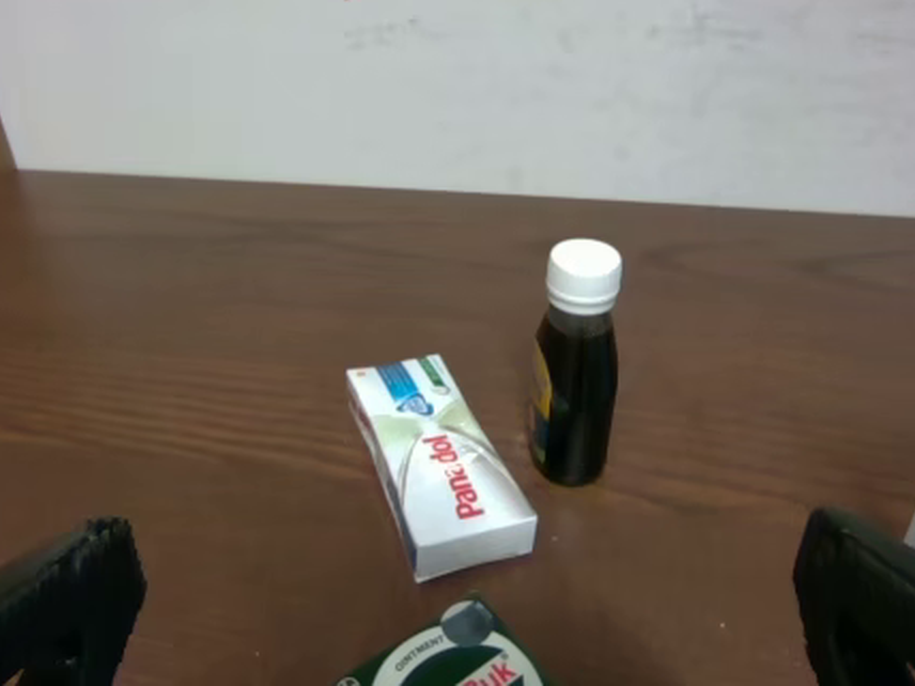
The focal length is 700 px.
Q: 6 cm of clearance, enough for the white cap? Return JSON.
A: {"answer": true}
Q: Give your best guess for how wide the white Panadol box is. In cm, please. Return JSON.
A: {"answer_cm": 4.9}
